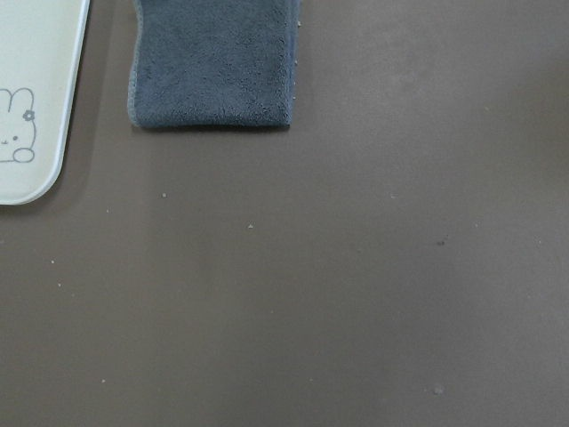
Tell me the distance from the camera to point <346, 373>. A rough figure will do.
27 cm
I'm wondering how far point <114, 375> is from point <524, 296>. A rough figure will do.
28 cm
Measure how far point <532, 43> and point <31, 135> are from each other. A rough figure will do.
39 cm
Tell me the distance from the viewpoint to point <532, 43>. A rough figure will do.
30 cm
